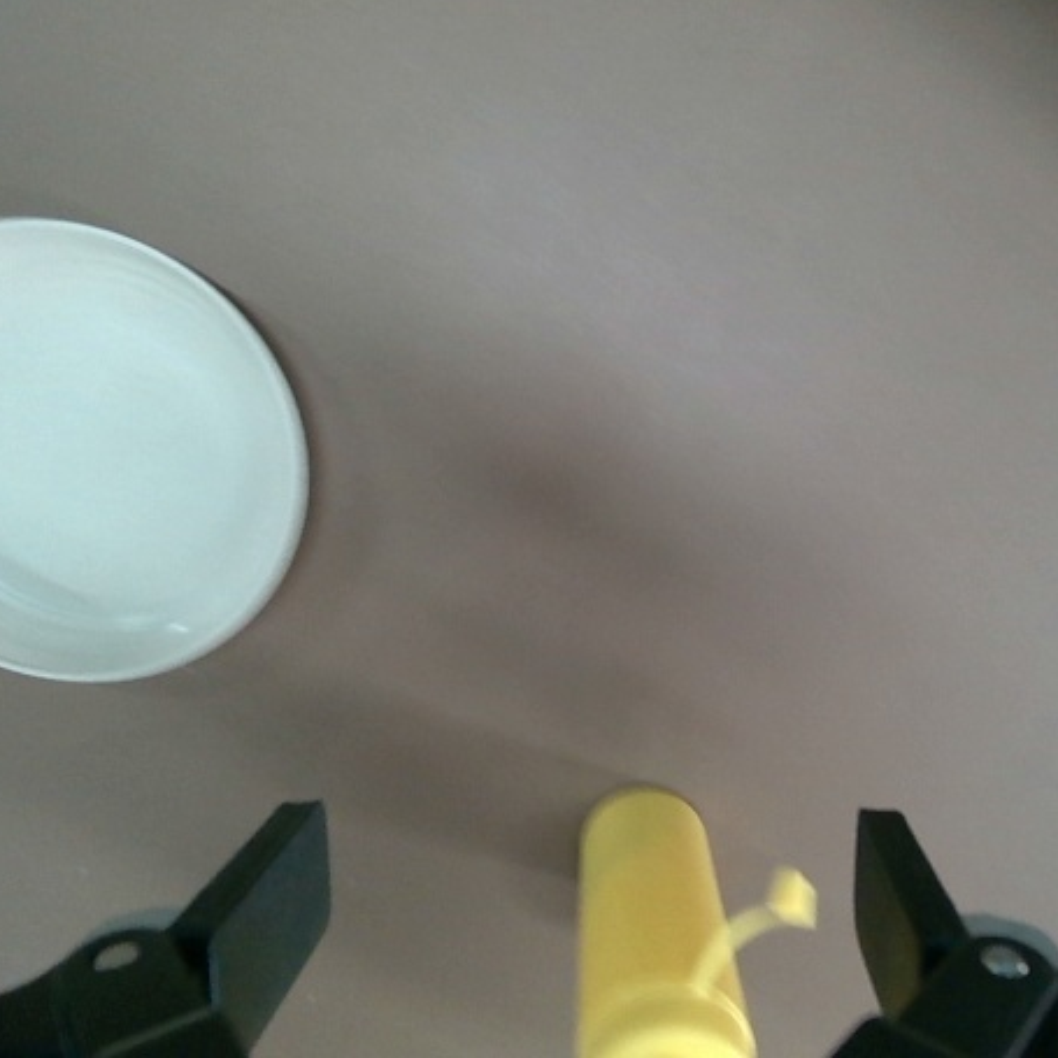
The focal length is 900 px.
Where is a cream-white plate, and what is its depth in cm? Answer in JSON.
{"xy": [108, 447], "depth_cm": 40.0}
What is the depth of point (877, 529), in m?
0.44
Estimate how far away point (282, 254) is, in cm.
39.6
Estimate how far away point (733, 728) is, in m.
0.45
